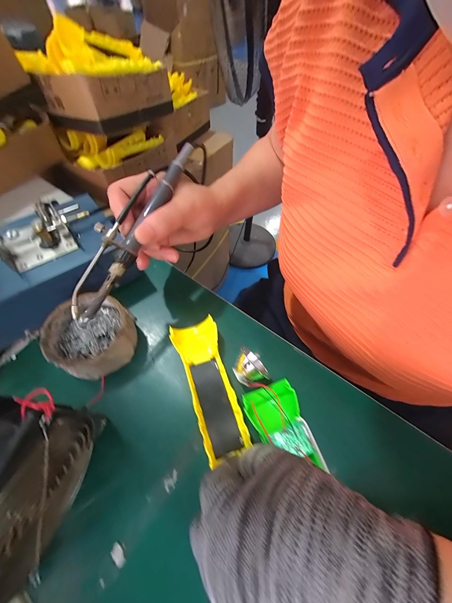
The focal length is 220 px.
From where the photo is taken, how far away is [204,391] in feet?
1.297

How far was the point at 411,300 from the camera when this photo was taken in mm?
166

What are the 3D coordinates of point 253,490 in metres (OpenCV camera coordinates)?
(0.016, 0.110, 0.129)

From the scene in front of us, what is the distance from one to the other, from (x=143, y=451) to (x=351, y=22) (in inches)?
14.77

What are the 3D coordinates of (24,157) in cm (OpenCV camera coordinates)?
(-37.0, -26.3, 40.9)

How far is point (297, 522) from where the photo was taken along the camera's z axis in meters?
0.110

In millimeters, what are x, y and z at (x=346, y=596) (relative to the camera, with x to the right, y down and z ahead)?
(50, 123, 93)

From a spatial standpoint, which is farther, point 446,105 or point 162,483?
point 162,483

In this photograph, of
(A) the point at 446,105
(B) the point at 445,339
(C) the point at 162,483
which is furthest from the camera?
(C) the point at 162,483

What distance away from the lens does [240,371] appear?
0.239m

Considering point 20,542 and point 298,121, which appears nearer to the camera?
point 20,542

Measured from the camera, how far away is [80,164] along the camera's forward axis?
475 millimetres

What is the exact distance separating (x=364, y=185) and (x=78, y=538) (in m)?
0.370

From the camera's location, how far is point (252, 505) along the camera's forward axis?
12.0cm

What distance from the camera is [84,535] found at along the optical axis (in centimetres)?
18.3

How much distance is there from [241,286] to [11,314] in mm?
1043

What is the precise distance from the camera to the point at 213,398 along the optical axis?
39.5 centimetres

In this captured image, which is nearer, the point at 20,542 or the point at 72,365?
the point at 20,542

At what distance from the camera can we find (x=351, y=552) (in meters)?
0.099

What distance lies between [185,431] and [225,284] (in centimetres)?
101.1

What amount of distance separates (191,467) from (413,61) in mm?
341

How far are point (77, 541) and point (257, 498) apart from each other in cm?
17.3

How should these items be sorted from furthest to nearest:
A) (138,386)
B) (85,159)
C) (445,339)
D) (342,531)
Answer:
1. (85,159)
2. (138,386)
3. (445,339)
4. (342,531)
